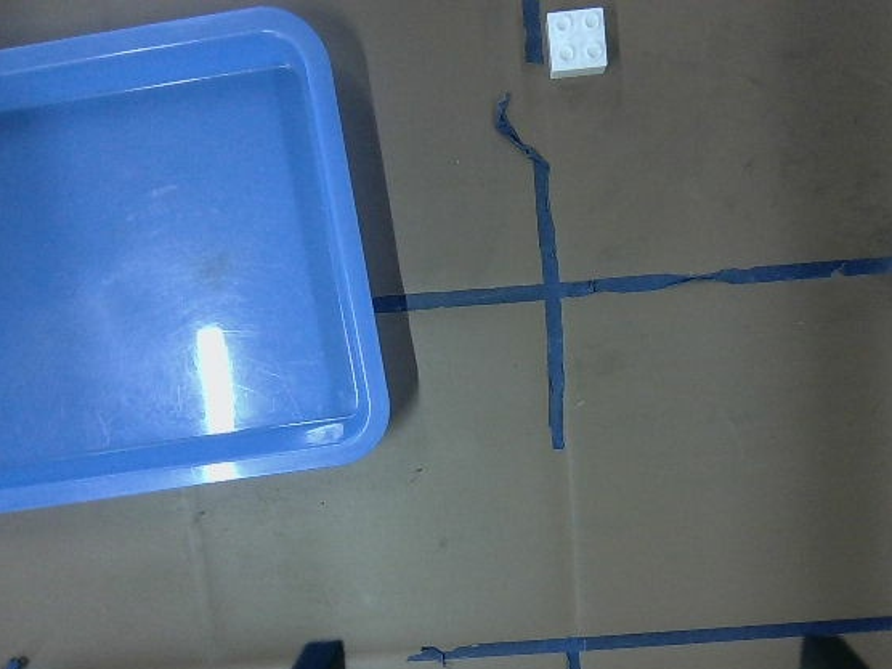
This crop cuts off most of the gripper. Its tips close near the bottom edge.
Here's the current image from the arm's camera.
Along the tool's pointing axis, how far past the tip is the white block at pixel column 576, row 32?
~28.4 centimetres
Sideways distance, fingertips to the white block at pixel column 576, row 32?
2.3 centimetres to the right
